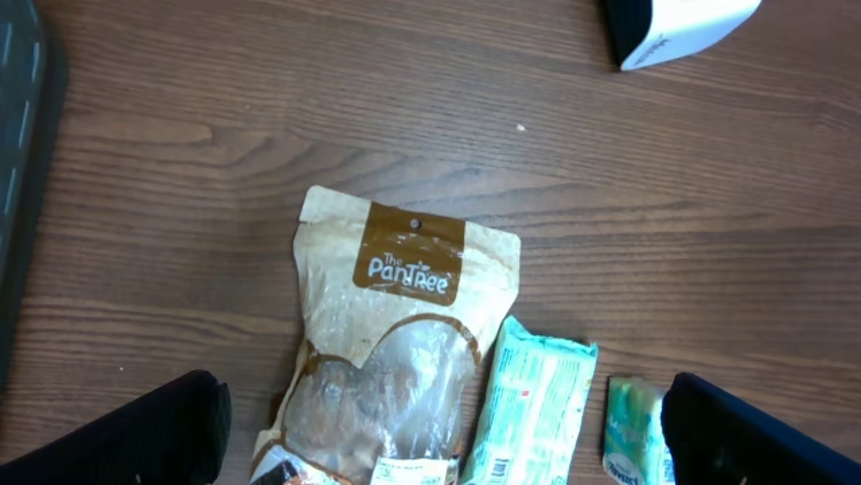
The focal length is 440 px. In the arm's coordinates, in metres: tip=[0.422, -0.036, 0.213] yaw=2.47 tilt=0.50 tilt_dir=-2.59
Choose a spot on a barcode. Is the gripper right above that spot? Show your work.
Barcode: at (501, 464)
Where the gripper would land: (376, 299)
Offset right in the picture ≈ 0.088 m
Offset up in the picture ≈ -0.118 m
Picture right, in the arm's axes = (cos(yaw), sin(yaw)) = (cos(2.47), sin(2.47)) = (-0.783, 0.622)
Picture up, in the arm's axes = (-sin(yaw), cos(yaw)) = (-0.622, -0.783)
Move = offset right * picture right + offset up * picture up = 0.088 * (-0.783, 0.622) + (-0.118) * (-0.622, -0.783) = (0.004, 0.147) m
Target = tip + move = (0.422, -0.036) + (0.004, 0.147) = (0.426, 0.111) m
Length of the move = sqrt(0.004^2 + 0.147^2) = 0.147 m
Lined up (within 0.02 m)? 0.147 >= 0.02, so no
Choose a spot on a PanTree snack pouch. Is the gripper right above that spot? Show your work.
PanTree snack pouch: at (410, 274)
Where the gripper would land: (376, 299)
Offset right in the picture ≈ 0.023 m
Offset up in the picture ≈ 0.016 m
Picture right, in the arm's axes = (cos(yaw), sin(yaw)) = (cos(2.47), sin(2.47)) = (-0.783, 0.622)
Picture up, in the arm's axes = (-sin(yaw), cos(yaw)) = (-0.622, -0.783)
Move = offset right * picture right + offset up * picture up = 0.023 * (-0.783, 0.622) + 0.016 * (-0.622, -0.783) = (-0.028, 0.002) m
Target = tip + move = (0.422, -0.036) + (-0.028, 0.002) = (0.394, -0.034) m
Length of the move = sqrt((-0.028)^2 + 0.002^2) = 0.028 m
Lined up (within 0.02 m)? 0.028 >= 0.02, so no
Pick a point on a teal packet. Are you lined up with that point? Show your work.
Teal packet: at (530, 419)
Where the gripper would land: (376, 299)
Offset right in the picture ≈ 0.110 m
Offset up in the picture ≈ -0.088 m
Picture right, in the arm's axes = (cos(yaw), sin(yaw)) = (cos(2.47), sin(2.47)) = (-0.783, 0.622)
Picture up, in the arm's axes = (-sin(yaw), cos(yaw)) = (-0.622, -0.783)
Move = offset right * picture right + offset up * picture up = 0.110 * (-0.783, 0.622) + (-0.088) * (-0.622, -0.783) = (-0.031, 0.137) m
Target = tip + move = (0.422, -0.036) + (-0.031, 0.137) = (0.391, 0.101) m
Length of the move = sqrt((-0.031)^2 + 0.137^2) = 0.140 m
Lined up (within 0.02 m)? 0.140 >= 0.02, so no
